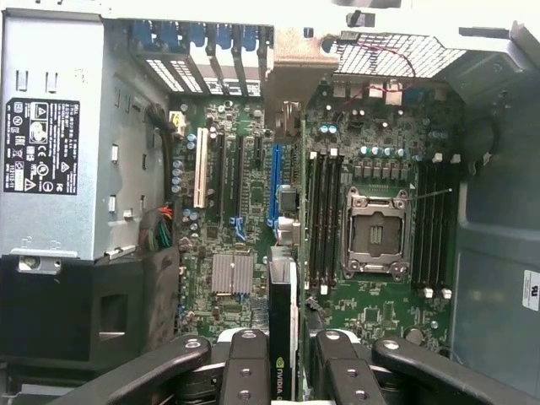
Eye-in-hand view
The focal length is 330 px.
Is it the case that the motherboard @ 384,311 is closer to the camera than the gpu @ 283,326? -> nope
